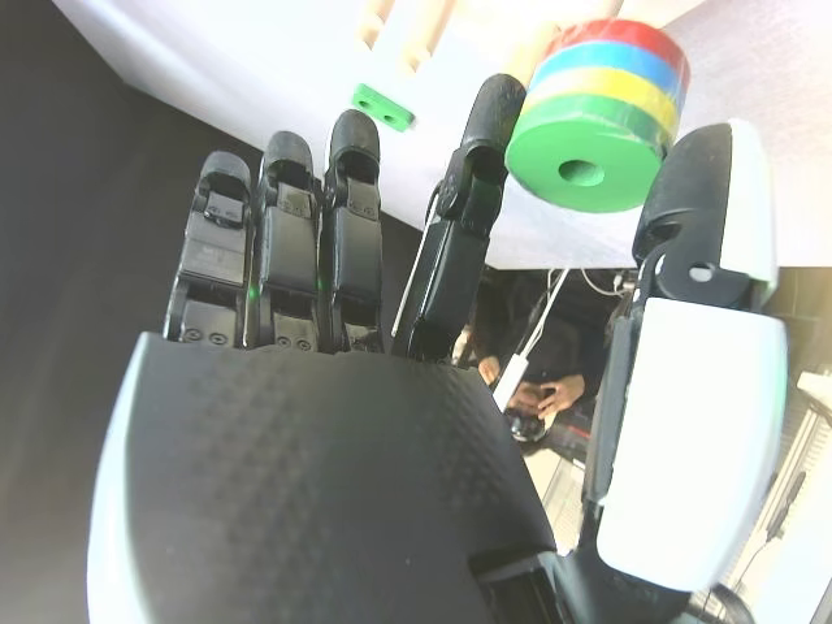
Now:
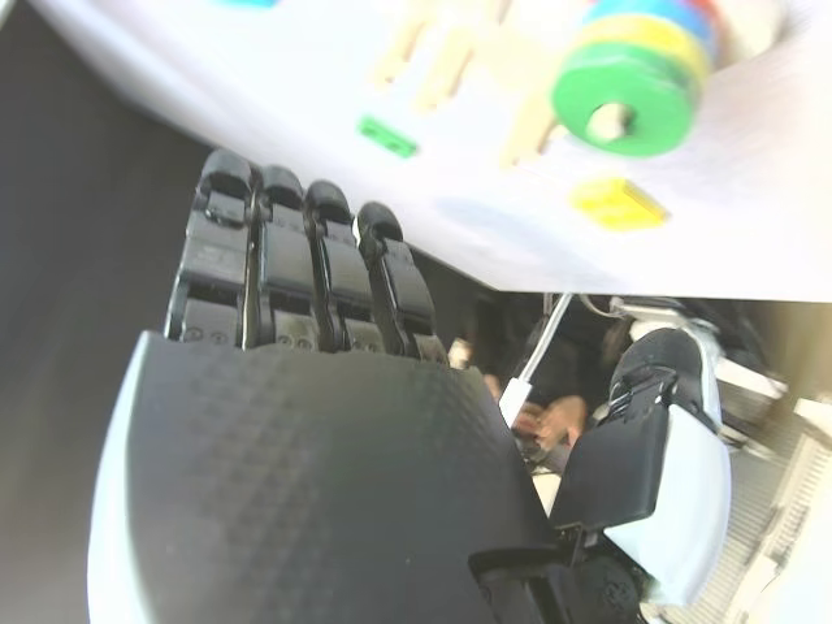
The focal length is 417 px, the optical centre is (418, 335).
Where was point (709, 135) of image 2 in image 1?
[703, 92]
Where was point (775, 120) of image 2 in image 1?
[769, 72]
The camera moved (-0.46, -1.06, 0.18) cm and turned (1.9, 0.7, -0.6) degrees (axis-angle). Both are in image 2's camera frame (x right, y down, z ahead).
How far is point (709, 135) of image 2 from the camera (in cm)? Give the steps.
In image 1: (703, 92)
Lens distortion: too large to triangulate
Depth ≈ 17.4 cm
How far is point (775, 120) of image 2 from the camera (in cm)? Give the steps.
In image 1: (769, 72)
Lens distortion: too large to triangulate
Depth ≈ 15.0 cm
